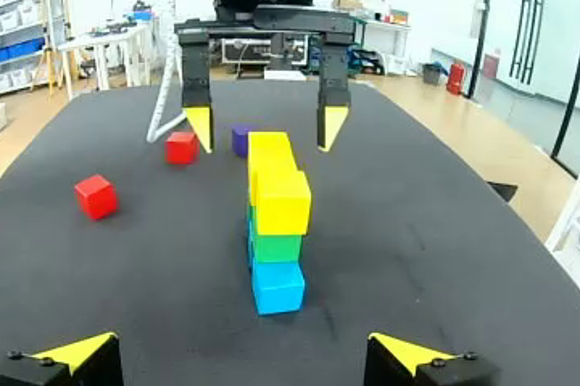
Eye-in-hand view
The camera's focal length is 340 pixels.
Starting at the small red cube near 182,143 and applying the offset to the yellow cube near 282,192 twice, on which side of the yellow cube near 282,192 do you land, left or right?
right
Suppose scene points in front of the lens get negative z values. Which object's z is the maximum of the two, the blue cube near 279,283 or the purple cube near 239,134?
the blue cube
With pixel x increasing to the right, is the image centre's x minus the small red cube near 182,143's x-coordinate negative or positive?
positive
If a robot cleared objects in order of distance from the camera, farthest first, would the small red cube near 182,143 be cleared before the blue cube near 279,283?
yes
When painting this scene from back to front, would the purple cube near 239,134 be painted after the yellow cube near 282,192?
no
